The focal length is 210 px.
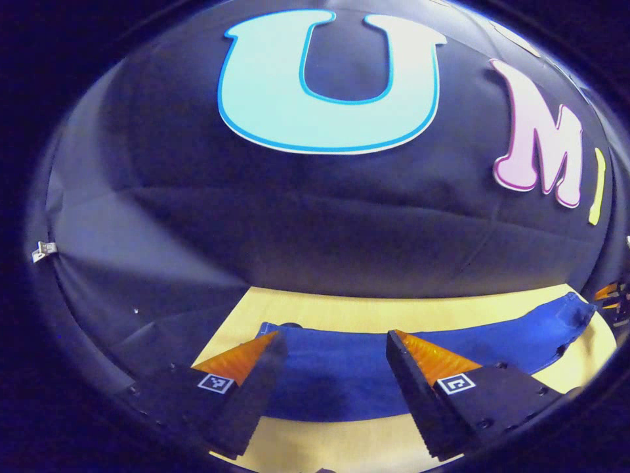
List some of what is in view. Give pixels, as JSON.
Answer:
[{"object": "blue jeans", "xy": [339, 374]}, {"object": "wooden table", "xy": [378, 305]}, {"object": "small dark round fitting", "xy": [291, 325]}]

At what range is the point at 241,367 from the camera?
88 mm

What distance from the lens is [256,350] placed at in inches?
4.32

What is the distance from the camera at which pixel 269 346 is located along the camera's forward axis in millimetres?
118

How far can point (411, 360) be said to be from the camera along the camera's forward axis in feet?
0.30

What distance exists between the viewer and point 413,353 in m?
0.10

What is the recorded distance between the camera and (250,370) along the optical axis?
0.281ft

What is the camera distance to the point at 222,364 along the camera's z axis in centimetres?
8.8

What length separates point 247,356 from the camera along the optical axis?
0.332ft
